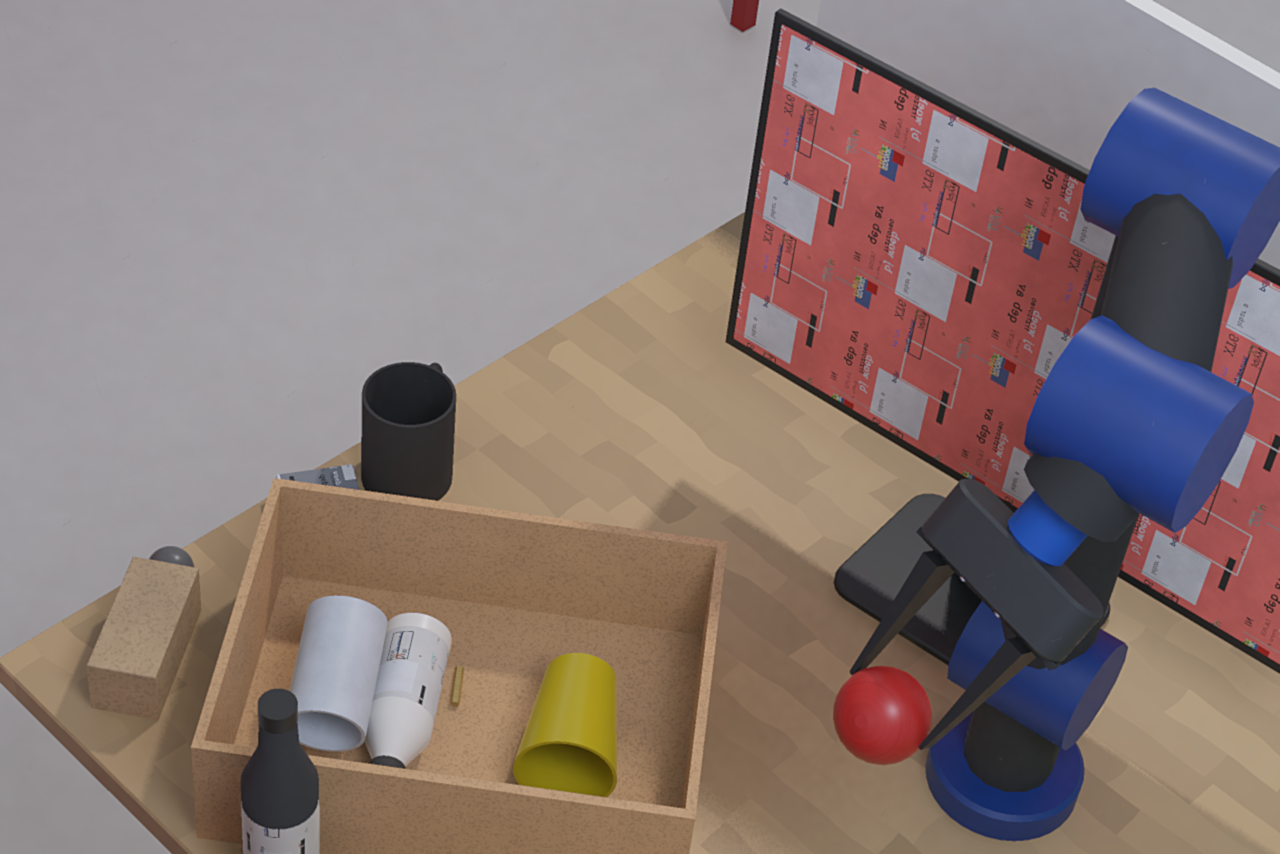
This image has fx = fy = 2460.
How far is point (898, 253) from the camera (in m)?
2.102
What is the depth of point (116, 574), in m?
3.260
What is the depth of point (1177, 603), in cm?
210.7
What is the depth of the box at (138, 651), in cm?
215.1
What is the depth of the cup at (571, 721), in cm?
203.6
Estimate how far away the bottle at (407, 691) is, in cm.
207.6
